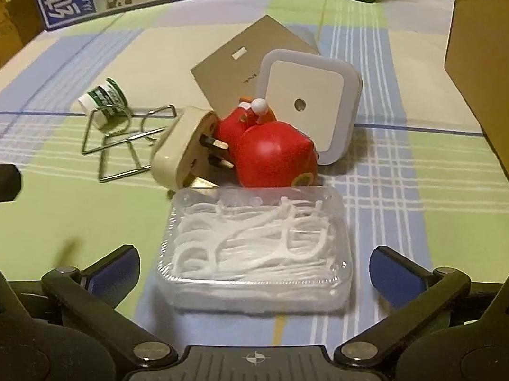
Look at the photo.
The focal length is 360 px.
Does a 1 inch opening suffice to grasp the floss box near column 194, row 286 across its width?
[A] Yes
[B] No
B

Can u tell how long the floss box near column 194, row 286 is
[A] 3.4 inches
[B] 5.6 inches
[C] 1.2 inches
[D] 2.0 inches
A

